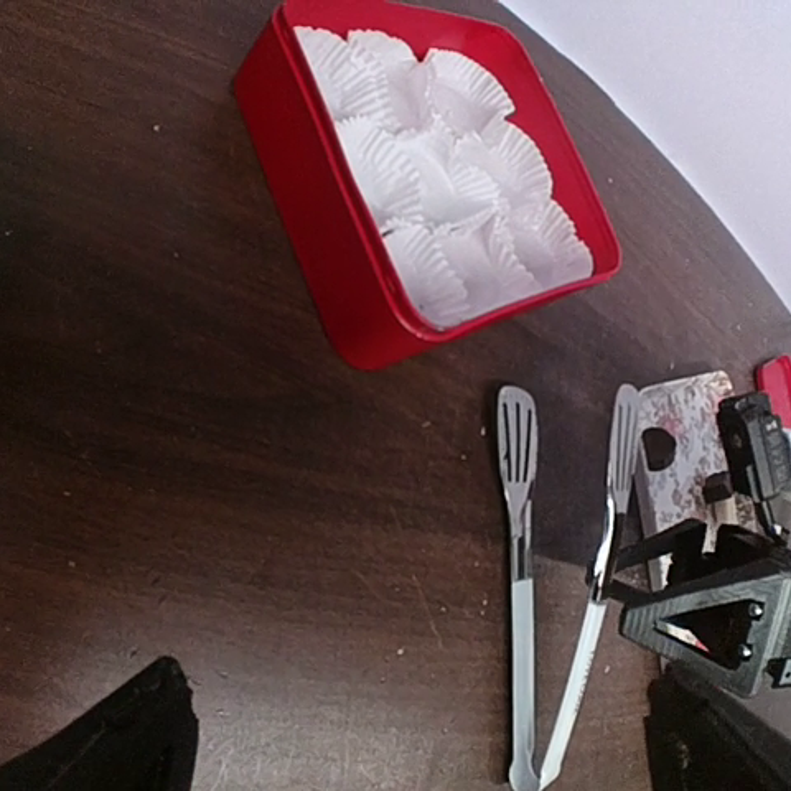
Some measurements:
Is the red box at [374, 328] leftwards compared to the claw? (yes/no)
Yes

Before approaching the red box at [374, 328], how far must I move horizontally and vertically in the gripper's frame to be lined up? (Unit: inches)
0.8 inches to the left, 0.9 inches up

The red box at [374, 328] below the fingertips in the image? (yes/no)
No

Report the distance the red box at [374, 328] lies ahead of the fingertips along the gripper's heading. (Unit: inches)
~6.3 inches

